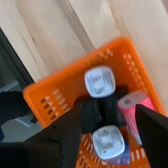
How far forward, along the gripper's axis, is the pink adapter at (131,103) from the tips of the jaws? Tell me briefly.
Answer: That'd be 1.3 inches.
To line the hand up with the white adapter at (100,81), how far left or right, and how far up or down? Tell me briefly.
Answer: Adjust 0.3 inches left and 0.2 inches up.
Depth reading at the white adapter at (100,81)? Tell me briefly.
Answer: Somewhere near 6.1 inches.
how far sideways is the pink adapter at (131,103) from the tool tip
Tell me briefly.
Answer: It comes to 0.9 inches right.
